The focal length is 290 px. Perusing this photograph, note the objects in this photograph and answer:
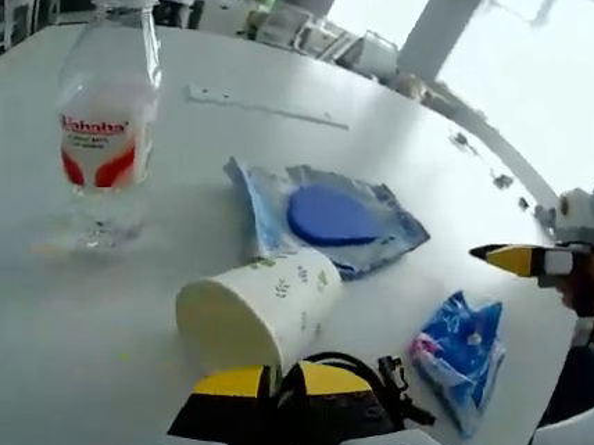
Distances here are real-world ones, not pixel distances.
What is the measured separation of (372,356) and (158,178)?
0.238m

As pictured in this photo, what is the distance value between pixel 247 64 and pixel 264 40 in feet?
8.761

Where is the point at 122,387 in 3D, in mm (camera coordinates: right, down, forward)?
(-94, 90, 122)

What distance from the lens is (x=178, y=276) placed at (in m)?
0.188

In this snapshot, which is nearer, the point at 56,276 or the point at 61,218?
the point at 56,276

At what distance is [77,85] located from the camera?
0.311ft

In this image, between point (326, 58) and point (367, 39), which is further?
point (367, 39)

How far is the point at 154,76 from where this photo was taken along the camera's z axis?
0.119m

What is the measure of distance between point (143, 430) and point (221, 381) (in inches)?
3.06

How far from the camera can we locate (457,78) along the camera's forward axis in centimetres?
218.4

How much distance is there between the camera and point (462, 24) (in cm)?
196.3

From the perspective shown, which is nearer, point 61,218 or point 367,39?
point 61,218

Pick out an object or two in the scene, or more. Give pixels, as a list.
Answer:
- black coiled cable (358, 365)
- clear plastic water bottle (108, 107)

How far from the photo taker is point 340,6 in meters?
3.385

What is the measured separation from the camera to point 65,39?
440 mm

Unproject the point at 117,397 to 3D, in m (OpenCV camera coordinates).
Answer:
(-0.096, 0.094, 0.116)

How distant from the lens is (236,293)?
0.368ft

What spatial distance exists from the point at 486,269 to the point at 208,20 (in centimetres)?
310.0
